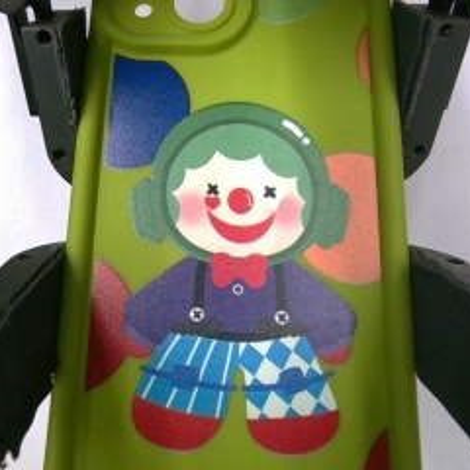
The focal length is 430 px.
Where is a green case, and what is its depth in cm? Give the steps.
Location: (237, 367)
Endpoints: (69, 235), (404, 235)
Apparent span = 404 - 69 = 335 px
Actual span: about 6.7 cm
Distance = focal length * actual span / apparent span = 430 * 6.7 / 335 = 8.6 cm
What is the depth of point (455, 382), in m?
0.072
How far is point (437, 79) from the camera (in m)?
0.095
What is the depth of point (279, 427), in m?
0.081
